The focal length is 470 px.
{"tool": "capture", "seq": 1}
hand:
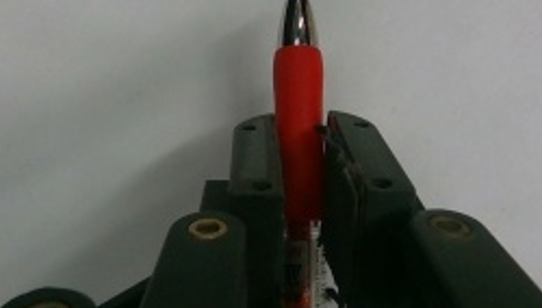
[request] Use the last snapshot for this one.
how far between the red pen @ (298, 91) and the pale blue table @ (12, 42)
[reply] About 92mm, straight-line.
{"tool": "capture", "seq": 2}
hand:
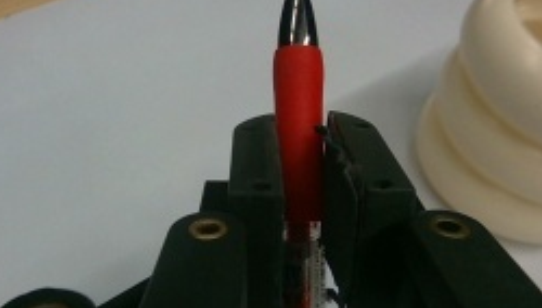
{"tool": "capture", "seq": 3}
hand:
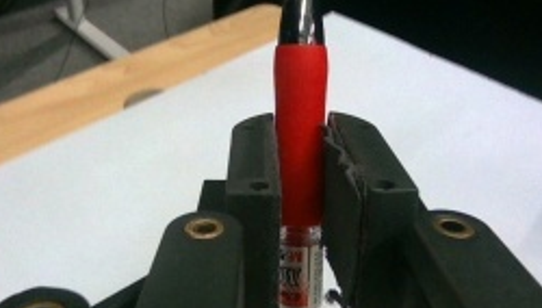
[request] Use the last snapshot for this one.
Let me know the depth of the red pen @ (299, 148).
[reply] Somewhere near 95mm.
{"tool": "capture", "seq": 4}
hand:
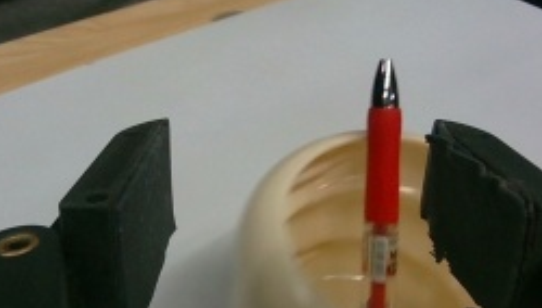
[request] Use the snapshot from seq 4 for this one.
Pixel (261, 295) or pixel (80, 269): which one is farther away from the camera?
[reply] Pixel (261, 295).
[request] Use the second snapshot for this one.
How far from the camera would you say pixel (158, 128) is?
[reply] 267mm from the camera.
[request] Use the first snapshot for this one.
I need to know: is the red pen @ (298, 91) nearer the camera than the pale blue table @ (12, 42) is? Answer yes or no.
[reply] yes
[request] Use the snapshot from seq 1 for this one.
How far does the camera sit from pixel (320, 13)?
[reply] The depth is 139mm.
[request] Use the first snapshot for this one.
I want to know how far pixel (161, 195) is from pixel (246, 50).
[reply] Just about 48mm.
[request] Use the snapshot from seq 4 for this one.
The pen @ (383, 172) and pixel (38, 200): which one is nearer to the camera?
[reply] The pen @ (383, 172).
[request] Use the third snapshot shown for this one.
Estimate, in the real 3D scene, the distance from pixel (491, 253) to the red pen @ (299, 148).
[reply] Around 41mm.
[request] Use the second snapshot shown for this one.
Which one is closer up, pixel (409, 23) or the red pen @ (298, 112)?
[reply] The red pen @ (298, 112), by the look of it.
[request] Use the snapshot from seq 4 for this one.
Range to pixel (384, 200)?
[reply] The depth is 154mm.
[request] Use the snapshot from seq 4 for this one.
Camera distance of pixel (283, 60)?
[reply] Looks like 372mm.
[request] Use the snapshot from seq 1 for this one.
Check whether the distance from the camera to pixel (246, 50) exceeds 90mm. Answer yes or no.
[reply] yes
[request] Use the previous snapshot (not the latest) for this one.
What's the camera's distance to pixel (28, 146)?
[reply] Roughly 359mm.
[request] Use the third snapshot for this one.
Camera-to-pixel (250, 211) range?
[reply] It's roughly 75mm from the lens.
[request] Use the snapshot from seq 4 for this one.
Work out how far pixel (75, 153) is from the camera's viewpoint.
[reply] Close to 281mm.
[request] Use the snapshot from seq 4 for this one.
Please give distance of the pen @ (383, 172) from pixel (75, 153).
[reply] Around 201mm, point to point.
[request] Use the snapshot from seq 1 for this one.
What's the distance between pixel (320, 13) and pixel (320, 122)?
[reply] ~55mm
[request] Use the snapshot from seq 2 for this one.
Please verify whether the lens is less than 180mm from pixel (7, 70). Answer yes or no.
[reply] no
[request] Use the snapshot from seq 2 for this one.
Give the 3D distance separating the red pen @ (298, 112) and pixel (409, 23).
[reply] It comes to 270mm.
